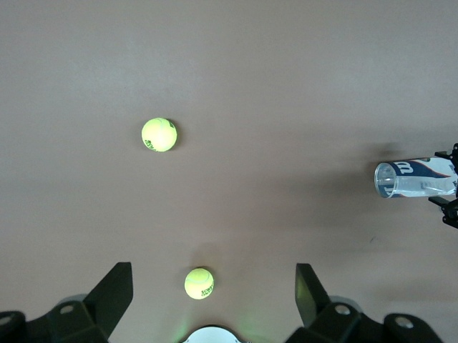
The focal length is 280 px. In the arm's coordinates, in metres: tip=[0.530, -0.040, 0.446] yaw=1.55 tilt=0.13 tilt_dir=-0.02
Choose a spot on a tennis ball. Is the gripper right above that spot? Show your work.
Tennis ball: at (158, 131)
Where the gripper would land: (226, 158)
Error right in the image ≈ -0.127 m
Error up in the image ≈ 0.065 m
Image right, in the arm's axes = (cos(yaw), sin(yaw)) = (cos(1.55), sin(1.55)) = (0.021, 1.000)
Image up, in the arm's axes = (-sin(yaw), cos(yaw)) = (-1.000, 0.021)
Move = error right · image right + error up · image up = -0.127 · (0.021, 1.000) + 0.065 · (-1.000, 0.021) = (-0.068, -0.126) m
New position = tip + move = (0.530, -0.040) + (-0.068, -0.126) = (0.462, -0.166) m
Length of the move = √((-0.068)² + (-0.126)²) = 0.143 m
Lined up (within 0.02 m)? 0.143 ≥ 0.02, so no
